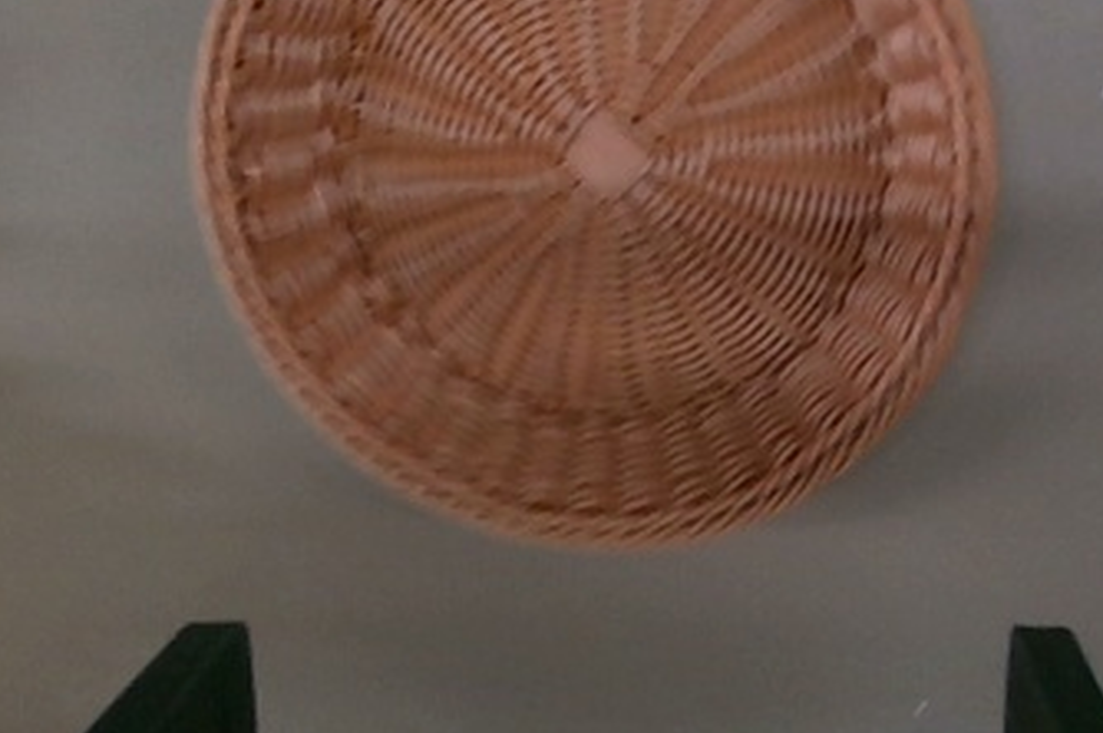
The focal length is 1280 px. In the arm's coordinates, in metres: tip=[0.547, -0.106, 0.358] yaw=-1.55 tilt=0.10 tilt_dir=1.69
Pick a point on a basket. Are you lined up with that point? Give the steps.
Basket: pixel (599, 176)
Where the gripper would land: (789, 214)
Offset right in the picture ~ -0.075 m
Offset up in the picture ~ 0.015 m
Picture right, in the arm's axes = (cos(yaw), sin(yaw)) = (cos(-1.55), sin(-1.55)) = (0.021, -1.000)
Picture up, in the arm's axes = (-sin(yaw), cos(yaw)) = (1.000, 0.021)
Move = offset right * picture right + offset up * picture up = -0.075 * (0.021, -1.000) + 0.015 * (1.000, 0.021) = (0.013, 0.075) m
New position = tip + move = (0.547, -0.106) + (0.013, 0.075) = (0.560, -0.031) m
Length of the move = sqrt(0.013**2 + 0.075**2) = 0.076 m
Lined up (within 0.02 m)? 0.076 >= 0.02, so no
